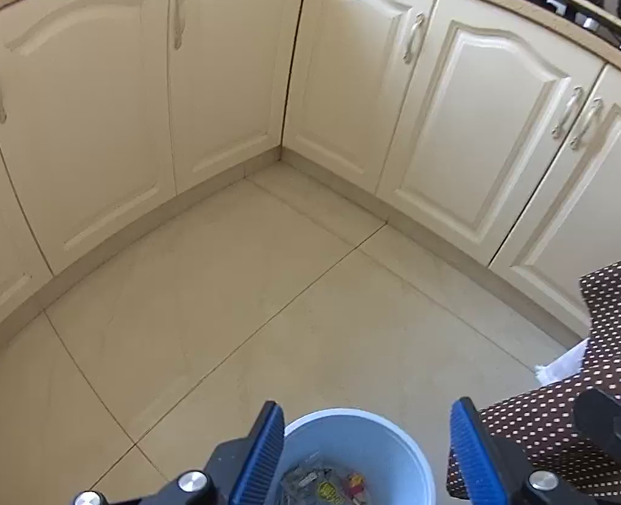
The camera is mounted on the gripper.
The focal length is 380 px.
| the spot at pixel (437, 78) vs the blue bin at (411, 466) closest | The blue bin at (411, 466). |
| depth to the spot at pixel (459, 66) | 30 inches. |
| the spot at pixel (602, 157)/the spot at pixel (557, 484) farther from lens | The spot at pixel (602, 157). |
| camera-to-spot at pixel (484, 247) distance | 38 inches. |
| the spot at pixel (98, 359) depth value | 30 inches. |
